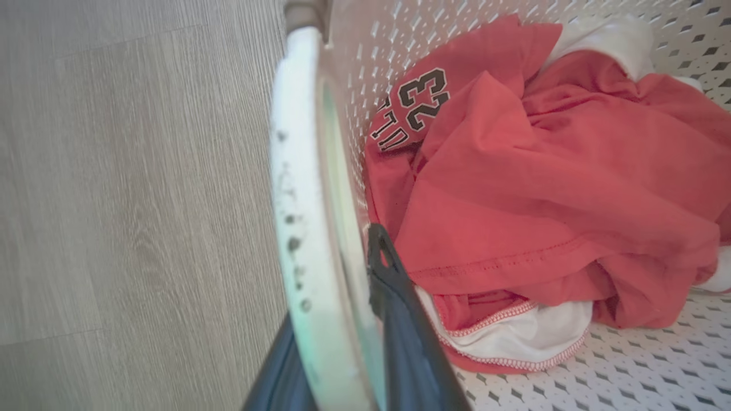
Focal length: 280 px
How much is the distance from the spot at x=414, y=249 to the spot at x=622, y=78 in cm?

roughly 17 cm

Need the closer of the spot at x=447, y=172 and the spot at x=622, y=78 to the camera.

the spot at x=447, y=172

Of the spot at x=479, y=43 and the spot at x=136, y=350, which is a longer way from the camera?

the spot at x=136, y=350

